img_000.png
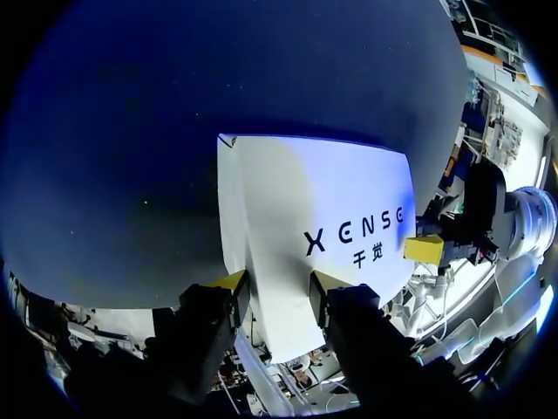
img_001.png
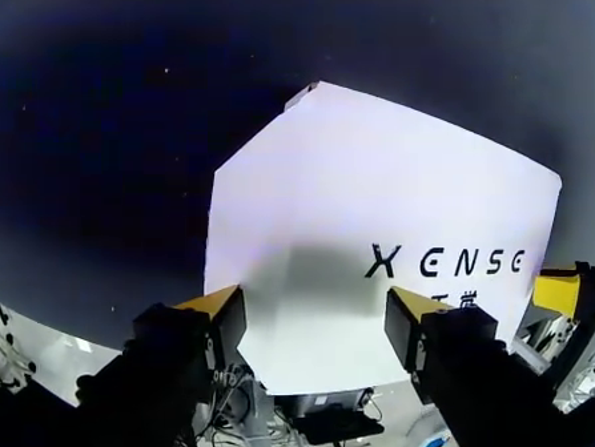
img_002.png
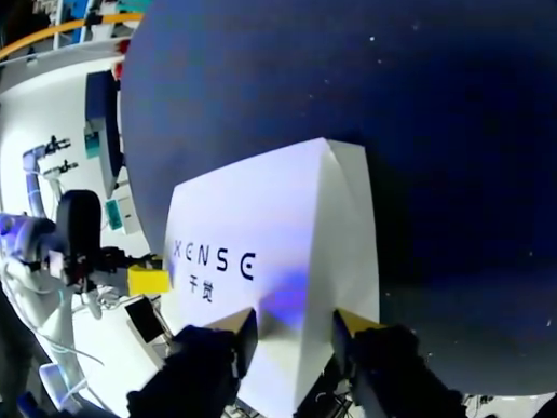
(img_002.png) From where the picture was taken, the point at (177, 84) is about 26.0 centimeters away.
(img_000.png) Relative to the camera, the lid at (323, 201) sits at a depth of 10.8 centimeters.
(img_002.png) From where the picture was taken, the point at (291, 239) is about 10.8 centimeters away.
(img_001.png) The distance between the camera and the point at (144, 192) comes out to 13.0 centimeters.
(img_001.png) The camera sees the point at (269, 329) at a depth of 11.8 centimeters.
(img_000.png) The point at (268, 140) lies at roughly 9.3 centimeters from the camera.
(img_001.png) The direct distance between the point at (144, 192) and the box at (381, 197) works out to 11.5 centimeters.
